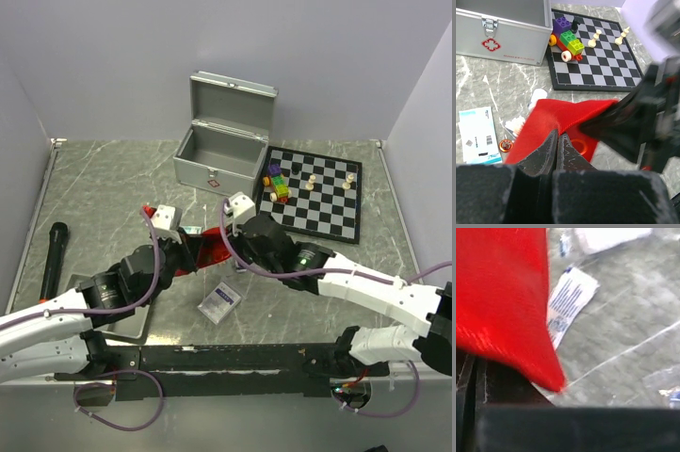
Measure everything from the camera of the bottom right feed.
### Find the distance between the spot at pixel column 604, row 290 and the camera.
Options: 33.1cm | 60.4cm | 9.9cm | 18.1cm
33.1cm

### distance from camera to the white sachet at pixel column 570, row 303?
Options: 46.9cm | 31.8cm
31.8cm

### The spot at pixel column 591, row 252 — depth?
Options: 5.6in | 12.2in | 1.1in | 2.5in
12.2in

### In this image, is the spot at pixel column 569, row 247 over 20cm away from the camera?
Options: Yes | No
Yes

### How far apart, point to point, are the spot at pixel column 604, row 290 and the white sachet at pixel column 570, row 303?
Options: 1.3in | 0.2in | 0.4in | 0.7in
1.3in

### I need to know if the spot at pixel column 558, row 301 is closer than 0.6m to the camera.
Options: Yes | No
Yes

